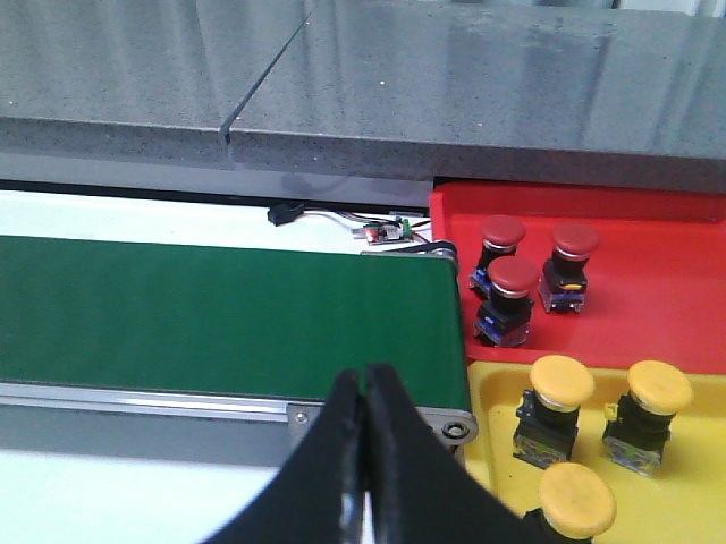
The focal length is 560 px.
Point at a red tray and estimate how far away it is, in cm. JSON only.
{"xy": [656, 269], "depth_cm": 53.8}
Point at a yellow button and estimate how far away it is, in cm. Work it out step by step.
Position in the image: (579, 501)
Opposite edges: (541, 500), (614, 500)
Span in pixels = 614 - 541 = 73 px
Real span ≈ 3.5 cm
Distance from the camera = focal length · real span / span in pixels = 560 · 3.5 / 73 = 26.8 cm
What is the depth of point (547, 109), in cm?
63.3
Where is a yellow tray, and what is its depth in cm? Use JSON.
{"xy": [674, 507], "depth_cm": 35.4}
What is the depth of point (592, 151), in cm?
55.1
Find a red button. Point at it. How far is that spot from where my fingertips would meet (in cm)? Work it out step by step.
Where the fingertips would meet: at (373, 412), depth ≈ 11.7 cm
Red button: at (505, 231), depth ≈ 46.2 cm
Forward = object depth - fingertip depth = 46.2 - 11.7 = 34.5 cm
Right of the fingertips ≈ 11.8 cm
Down from the fingertips ≈ -5.5 cm
Total distance = √(forward² + right² + down²) = √(34.5² + 11.8² + (-5.5)²) = 36.9 cm
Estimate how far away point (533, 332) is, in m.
0.473
